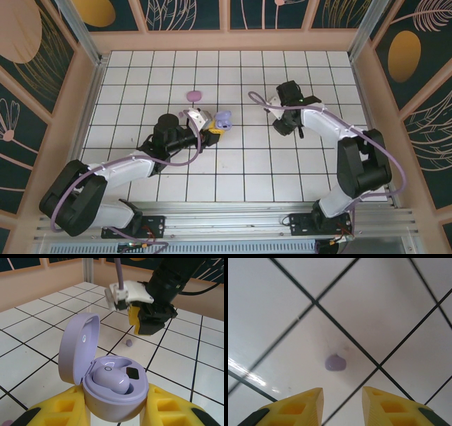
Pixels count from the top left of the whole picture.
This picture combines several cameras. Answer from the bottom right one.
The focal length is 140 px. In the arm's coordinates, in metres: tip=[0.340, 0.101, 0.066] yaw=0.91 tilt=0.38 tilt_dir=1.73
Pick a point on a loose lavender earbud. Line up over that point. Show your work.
Loose lavender earbud: pixel (335, 362)
Going straight down, the gripper lands at: (328, 367)
Gap right in the image ≈ 0.008 m
Gap up in the image ≈ 0.005 m
Image right, in the arm's axes = (cos(yaw), sin(yaw)) = (cos(0.91), sin(0.91)) = (0.614, 0.790)
Image up, in the arm's axes = (-sin(yaw), cos(yaw)) = (-0.790, 0.614)
Move = gap right * image right + gap up * image up = 0.008 * (0.614, 0.790) + 0.005 * (-0.790, 0.614) = (0.001, 0.009) m
Target = tip + move = (0.340, 0.101) + (0.001, 0.009) = (0.341, 0.110) m
Length of the move = sqrt(0.001^2 + 0.009^2) = 0.009 m
Lined up before the move (within 0.02 m)? 0.009 < 0.02, so yes
